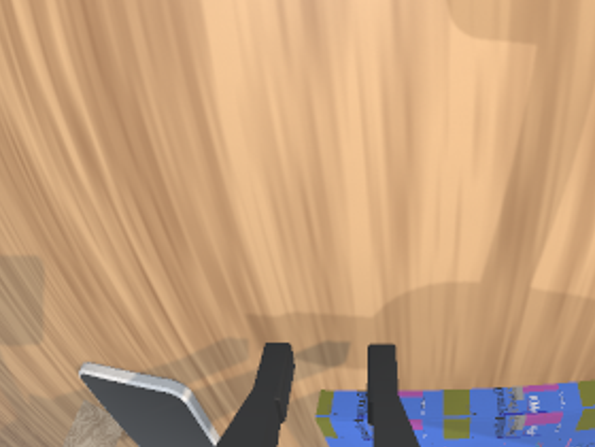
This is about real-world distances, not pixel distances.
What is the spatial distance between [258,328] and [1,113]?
0.426 feet

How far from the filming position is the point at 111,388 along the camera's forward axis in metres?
0.225

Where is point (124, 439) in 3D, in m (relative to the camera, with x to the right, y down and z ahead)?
(-0.141, 0.162, 0.301)

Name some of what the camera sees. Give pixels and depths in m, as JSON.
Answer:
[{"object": "phone", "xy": [156, 418], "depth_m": 0.235}, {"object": "book", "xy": [532, 435], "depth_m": 0.157}]

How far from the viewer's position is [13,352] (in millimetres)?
259

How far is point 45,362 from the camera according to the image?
0.252 meters

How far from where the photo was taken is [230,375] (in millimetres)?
199

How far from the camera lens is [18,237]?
0.177 meters

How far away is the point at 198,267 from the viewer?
15.8cm

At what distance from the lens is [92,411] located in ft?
0.878

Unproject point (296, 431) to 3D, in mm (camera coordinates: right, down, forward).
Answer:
(-4, 110, 221)

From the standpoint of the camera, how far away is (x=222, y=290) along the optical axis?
0.533 ft
